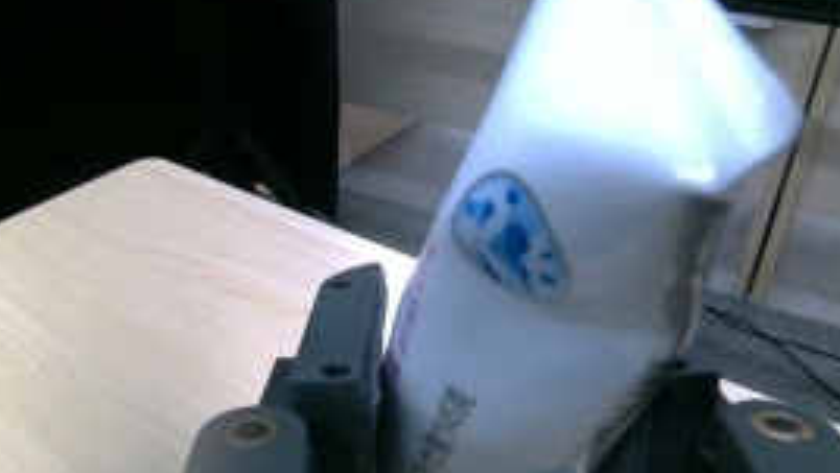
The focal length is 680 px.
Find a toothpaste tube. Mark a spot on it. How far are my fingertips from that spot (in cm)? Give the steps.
Where the fingertips would meet: pixel (466, 317), depth ≈ 11.2 cm
Toothpaste tube: pixel (640, 114), depth ≈ 5.9 cm
Forward = object depth − fingertip depth = 5.9 − 11.2 = -5.3 cm
Right of the fingertips ≈ 1.1 cm
Down from the fingertips ≈ -2.1 cm
Total distance = √(forward² + right² + down²) = √((-5.3)² + 1.1² + (-2.1)²) = 5.8 cm
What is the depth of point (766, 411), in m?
0.075
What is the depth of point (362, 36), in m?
1.750
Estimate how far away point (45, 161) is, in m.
1.198
